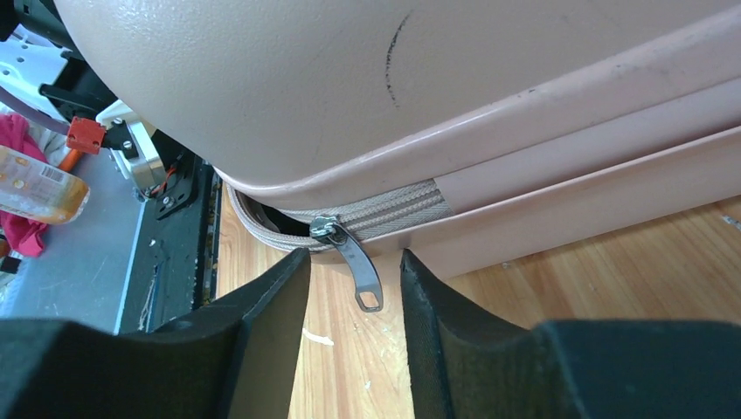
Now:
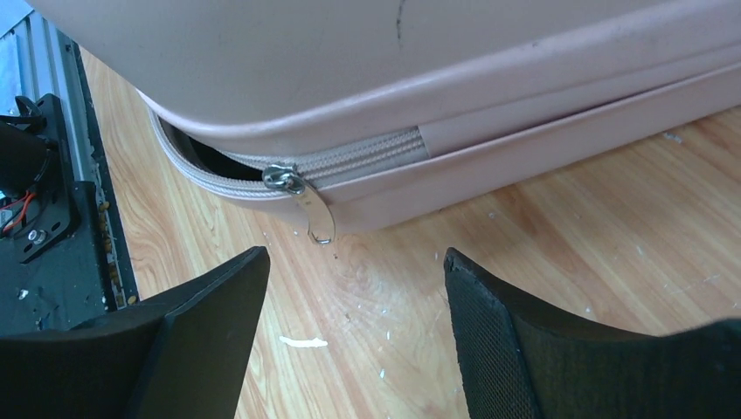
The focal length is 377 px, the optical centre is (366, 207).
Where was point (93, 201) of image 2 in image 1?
[210, 181]
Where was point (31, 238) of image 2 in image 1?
[164, 202]
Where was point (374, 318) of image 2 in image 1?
[375, 333]
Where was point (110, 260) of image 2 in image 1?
[210, 231]
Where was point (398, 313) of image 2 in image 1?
[395, 335]
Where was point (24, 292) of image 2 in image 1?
[153, 242]
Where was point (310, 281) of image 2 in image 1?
[335, 286]
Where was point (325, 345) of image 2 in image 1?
[331, 344]
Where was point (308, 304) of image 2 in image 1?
[328, 305]
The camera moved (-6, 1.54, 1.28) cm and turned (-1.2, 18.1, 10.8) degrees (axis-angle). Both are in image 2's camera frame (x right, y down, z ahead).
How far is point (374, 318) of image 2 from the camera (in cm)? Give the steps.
Match in image 1: (375, 333)
Lens distortion: small
Without the rotation = (375, 333) rotated by (1.2, -18.1, -10.8) degrees = (278, 336)
Parallax in x = 278 - 374 = -96 px
Pixels from centre = 278 - 366 = -88 px
Depth = (focal length * move right - pixels from centre * move ahead) / parallax = (377 * (-6) - (-88) * 1.28) / (-96) = (-2262 - (-112.64)) / (-96) = -2149.36 / (-96) = 22.4 cm
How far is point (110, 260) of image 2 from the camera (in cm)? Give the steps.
Match in image 1: (210, 231)
Lens distortion: small
Without the rotation = (210, 231) rotated by (1.2, -18.1, -10.8) degrees = (53, 275)
Parallax in x = 53 - 110 = -57 px
Pixels from centre = 53 - 366 = -313 px
Depth = (focal length * move right - pixels from centre * move ahead) / parallax = (377 * (-6) - (-313) * 1.28) / (-57) = (-2262 - (-400.64)) / (-57) = -1861.36 / (-57) = 32.7 cm
